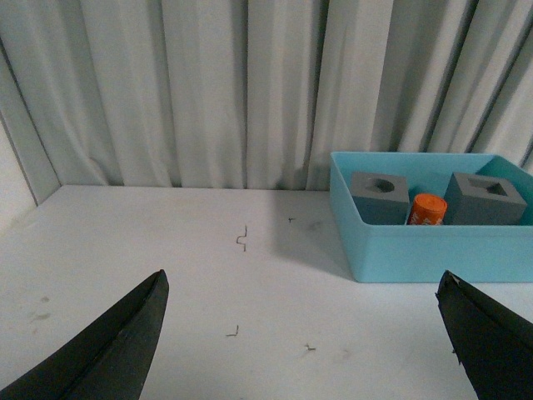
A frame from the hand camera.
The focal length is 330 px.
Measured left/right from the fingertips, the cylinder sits 23 cm right.
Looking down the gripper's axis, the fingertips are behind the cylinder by 34 cm.
